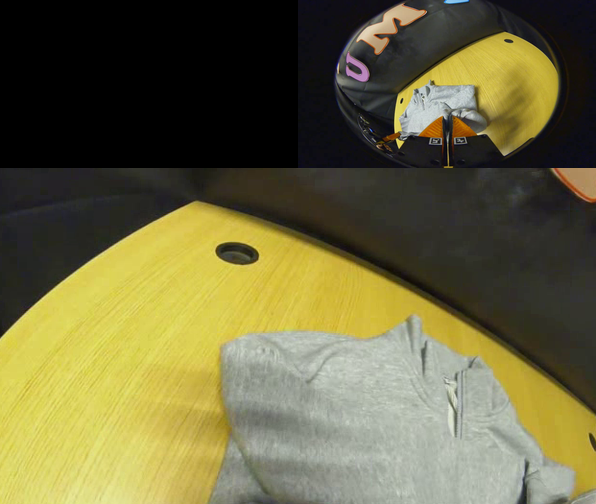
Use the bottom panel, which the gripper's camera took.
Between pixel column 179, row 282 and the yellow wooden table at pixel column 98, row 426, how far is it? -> About 7.6in apart.
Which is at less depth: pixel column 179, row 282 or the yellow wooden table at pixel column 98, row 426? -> the yellow wooden table at pixel column 98, row 426
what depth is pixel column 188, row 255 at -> Looks like 13.9in.
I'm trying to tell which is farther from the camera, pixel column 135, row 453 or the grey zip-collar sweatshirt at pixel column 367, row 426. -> The grey zip-collar sweatshirt at pixel column 367, row 426 is deeper.
